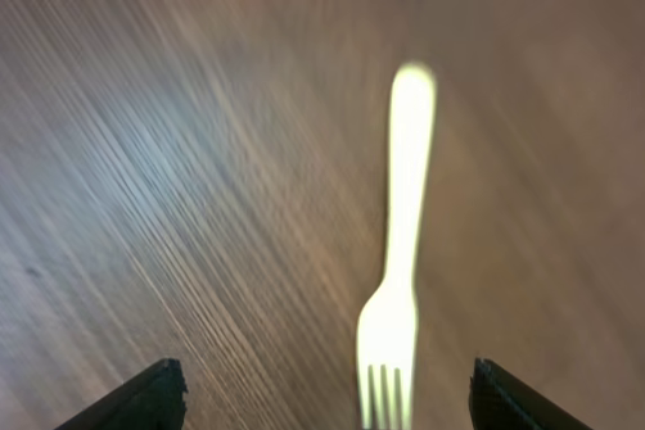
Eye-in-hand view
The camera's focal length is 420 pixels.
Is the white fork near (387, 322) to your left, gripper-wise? no
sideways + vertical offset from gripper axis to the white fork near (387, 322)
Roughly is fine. It's 0.02 metres right and 0.04 metres down in the gripper's frame.
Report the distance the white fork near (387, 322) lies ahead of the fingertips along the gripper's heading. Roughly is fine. 0.07 metres from the fingertips.
